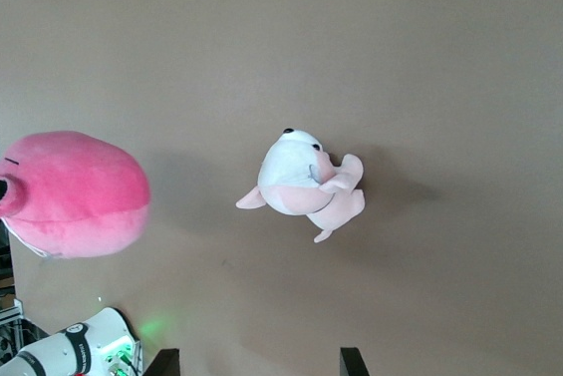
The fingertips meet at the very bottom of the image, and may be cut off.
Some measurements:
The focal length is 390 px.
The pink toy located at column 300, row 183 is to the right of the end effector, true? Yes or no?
yes
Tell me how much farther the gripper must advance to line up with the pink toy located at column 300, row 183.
0.326 m
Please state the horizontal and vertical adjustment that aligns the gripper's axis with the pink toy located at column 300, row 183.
0.034 m right, 0.071 m up
